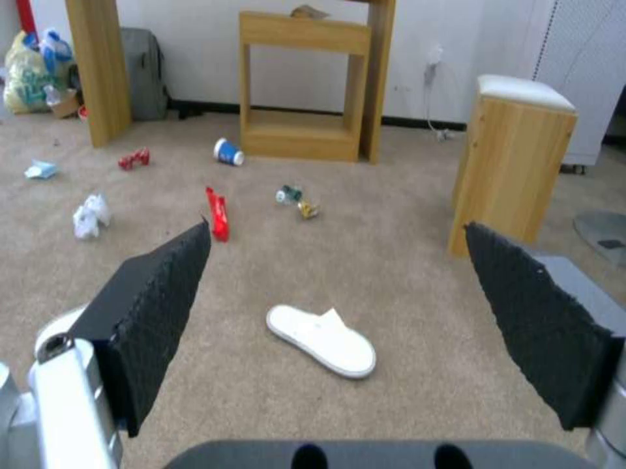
[request] At what distance from the camera does the spot at pixel (149, 133) appear? (Unit: feet) A rough figure will do. Just the number.
[reply] 5
[request] The spot at pixel (497, 58) and the spot at pixel (518, 404): which one is nearer to the camera?
[reply] spot at pixel (518, 404)
[request] Find the depth of the spot at pixel (277, 42). (Unit: feet) A rough figure will do. Just the number.
[reply] 5
[request] I want to know how far the spot at pixel (19, 106) is from the camera. (Unit: feet) A rough figure will do. Just the number.
[reply] 6
[request] Give me the depth of the spot at pixel (317, 128). (Unit: feet) A rough figure will do. Just the number.
[reply] 5
[request] Estimate the distance that separates the spot at pixel (518, 404) and the spot at pixel (277, 42). (Unit: feet) A rough figure will do. Just the number.
[reply] 4
[request] How far is the spot at pixel (149, 133) away from the spot at pixel (497, 58)? (Unit: feet) A rough figure will do. Just the number.
[reply] 7
